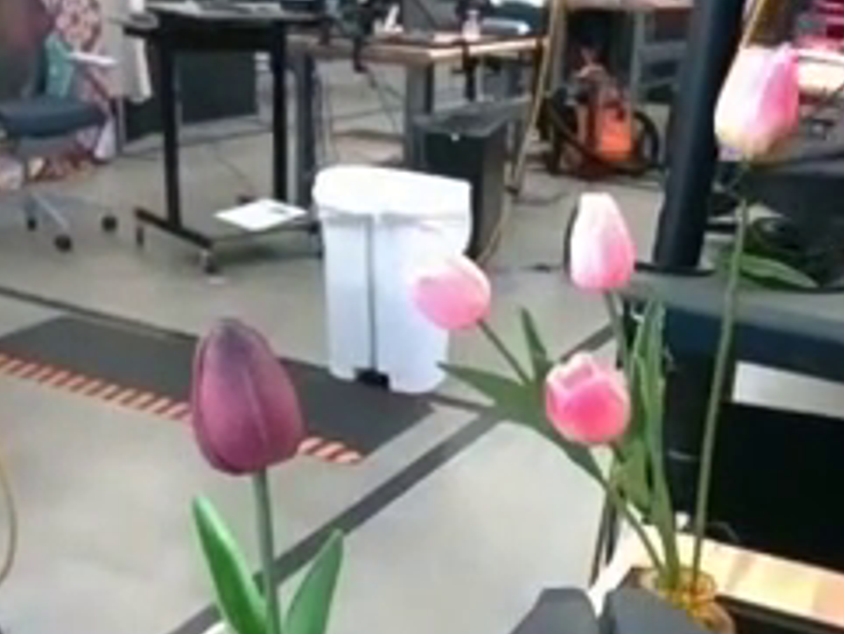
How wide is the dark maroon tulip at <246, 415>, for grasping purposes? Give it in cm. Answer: 2.9 centimetres
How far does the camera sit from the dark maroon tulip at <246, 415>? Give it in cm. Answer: 33.6 centimetres
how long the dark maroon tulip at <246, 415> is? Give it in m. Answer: 0.046 metres
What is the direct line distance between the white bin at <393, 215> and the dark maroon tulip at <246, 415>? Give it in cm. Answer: 298.9 centimetres
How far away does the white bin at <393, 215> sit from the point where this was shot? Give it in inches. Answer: 127.9 inches
